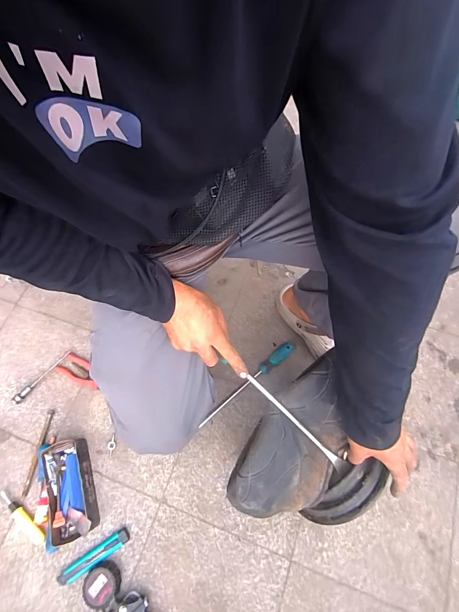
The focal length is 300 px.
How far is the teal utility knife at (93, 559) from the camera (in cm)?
62.9
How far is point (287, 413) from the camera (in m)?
0.474
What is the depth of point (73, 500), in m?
0.642
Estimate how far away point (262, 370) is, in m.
0.720
